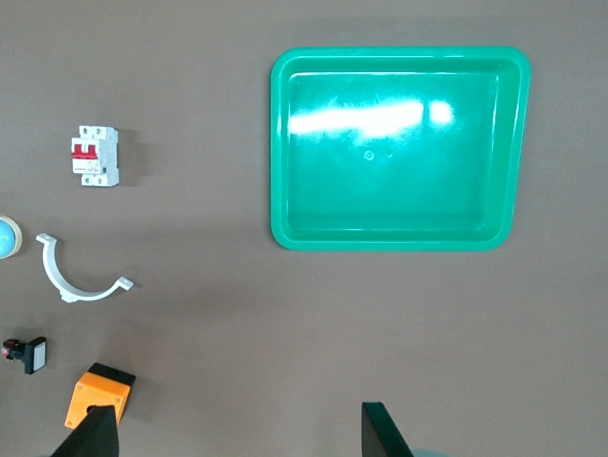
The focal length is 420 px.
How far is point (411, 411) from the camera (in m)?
0.667
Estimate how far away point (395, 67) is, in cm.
54.3
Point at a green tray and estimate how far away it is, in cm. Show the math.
Position in the image: (399, 53)
Edges: (270, 148), (521, 148)
Span in pixels = 521 − 270 = 251 px
True span ≈ 33.3 cm
Depth = focal length × true span / span in pixels = 420 × 33.3 / 251 = 55.7 cm
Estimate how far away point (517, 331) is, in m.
0.630
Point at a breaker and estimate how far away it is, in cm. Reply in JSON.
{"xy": [93, 157], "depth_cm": 52.5}
